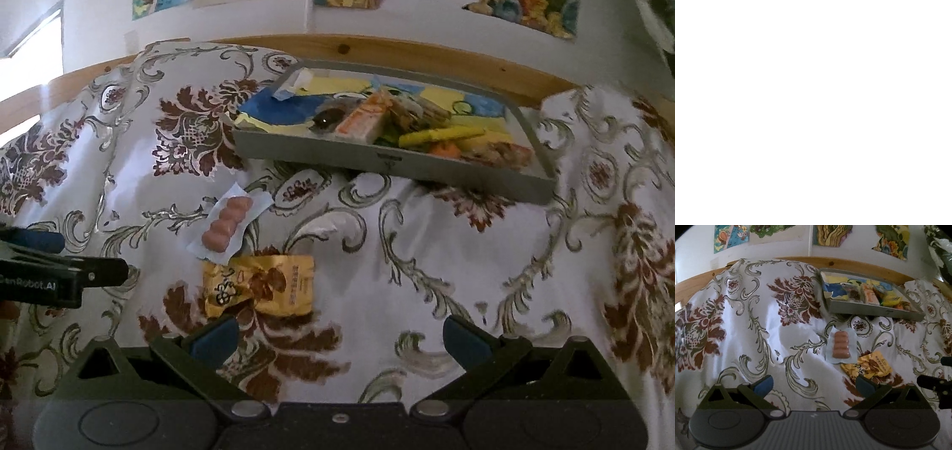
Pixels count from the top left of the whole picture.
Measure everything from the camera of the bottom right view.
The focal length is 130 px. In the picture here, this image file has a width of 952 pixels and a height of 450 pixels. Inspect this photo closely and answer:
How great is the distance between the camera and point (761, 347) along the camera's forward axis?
215mm

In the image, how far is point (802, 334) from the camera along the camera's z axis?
0.272 m

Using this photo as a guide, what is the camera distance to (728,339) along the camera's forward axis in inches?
7.41

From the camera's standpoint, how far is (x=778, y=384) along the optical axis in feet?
0.606

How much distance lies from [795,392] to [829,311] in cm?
20.2

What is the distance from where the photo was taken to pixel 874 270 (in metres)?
0.474

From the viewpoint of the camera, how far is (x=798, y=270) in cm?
36.7

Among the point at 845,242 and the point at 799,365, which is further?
the point at 845,242

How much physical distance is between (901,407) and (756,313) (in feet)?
0.886

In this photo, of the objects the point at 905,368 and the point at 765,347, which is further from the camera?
the point at 905,368

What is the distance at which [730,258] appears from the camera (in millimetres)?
455

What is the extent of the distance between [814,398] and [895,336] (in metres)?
0.260

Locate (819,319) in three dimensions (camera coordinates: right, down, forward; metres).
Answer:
(0.013, -0.068, 0.333)

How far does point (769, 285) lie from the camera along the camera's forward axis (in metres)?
0.291

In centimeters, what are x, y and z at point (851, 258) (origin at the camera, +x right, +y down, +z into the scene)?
(17.9, -42.2, 50.4)

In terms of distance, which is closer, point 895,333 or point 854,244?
point 895,333

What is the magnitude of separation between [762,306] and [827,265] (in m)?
0.381
